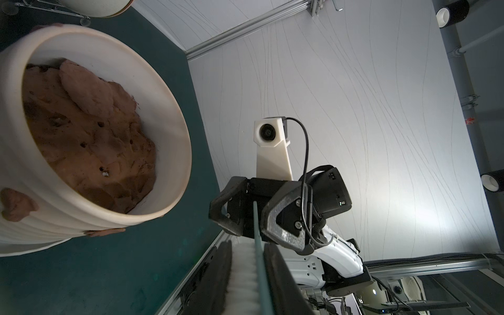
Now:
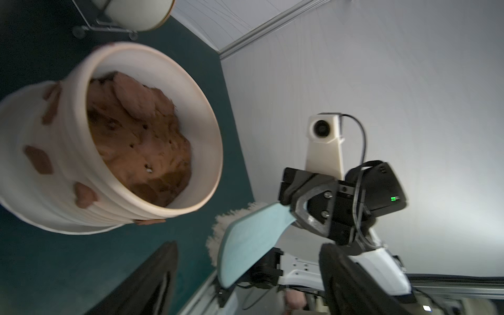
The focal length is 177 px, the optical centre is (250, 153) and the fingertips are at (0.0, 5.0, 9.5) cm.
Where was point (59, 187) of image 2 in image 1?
out of view
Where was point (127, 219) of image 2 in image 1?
[77, 231]
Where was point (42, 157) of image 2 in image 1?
out of view
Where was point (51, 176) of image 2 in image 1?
out of view
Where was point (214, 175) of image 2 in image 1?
[181, 178]
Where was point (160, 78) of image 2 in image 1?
[119, 72]
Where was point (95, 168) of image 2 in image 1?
[33, 170]
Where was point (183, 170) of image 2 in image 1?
[146, 173]
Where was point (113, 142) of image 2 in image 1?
[58, 140]
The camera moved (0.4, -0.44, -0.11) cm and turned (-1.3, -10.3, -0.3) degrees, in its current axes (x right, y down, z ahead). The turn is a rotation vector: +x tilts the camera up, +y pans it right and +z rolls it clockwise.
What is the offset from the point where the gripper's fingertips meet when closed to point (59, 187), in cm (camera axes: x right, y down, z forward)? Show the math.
In image 1: out of view, so can't triangulate
Estimated depth ≈ 16.6 cm
Right of the camera ≈ -18.0 cm
Down from the camera ≈ 3.0 cm
Offset = (right, down, depth) − fingertips = (-18.0, 3.0, 16.6) − (0.0, 5.0, 9.5) = (-18.0, -2.0, 7.1) cm
Would the fingertips close on that exact spot? no
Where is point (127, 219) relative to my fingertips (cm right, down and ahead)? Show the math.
In image 1: (77, 231)
Lens distortion: small
Corrected for the turn = (77, 231) rotated by (1.3, 10.3, 0.3) degrees = (131, 215)
Disparity in x = 131 − 127 = 4 px, too small to triangulate
Estimated depth ≈ 19.2 cm
Right of the camera ≈ -13.3 cm
Down from the camera ≈ 6.7 cm
Offset = (right, down, depth) − fingertips = (-13.3, 6.7, 19.2) − (0.0, 5.0, 9.5) = (-13.3, 1.7, 9.7) cm
Would the fingertips close on that exact spot? no
